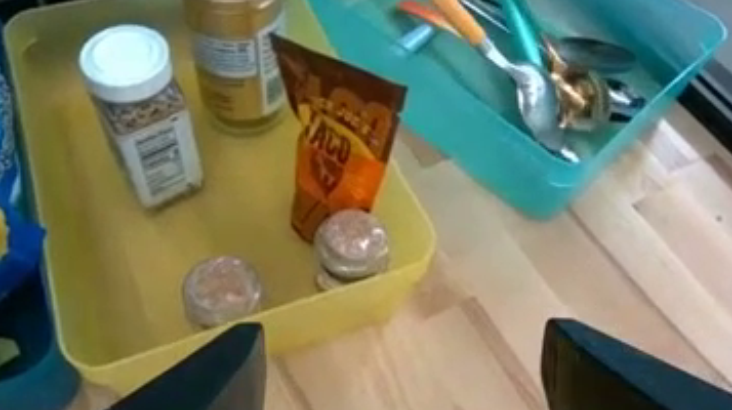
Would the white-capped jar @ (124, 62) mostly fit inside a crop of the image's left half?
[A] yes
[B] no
A
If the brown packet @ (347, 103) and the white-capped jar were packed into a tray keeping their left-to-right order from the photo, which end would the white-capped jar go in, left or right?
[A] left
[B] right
A
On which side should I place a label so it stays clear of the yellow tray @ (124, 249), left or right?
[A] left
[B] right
B
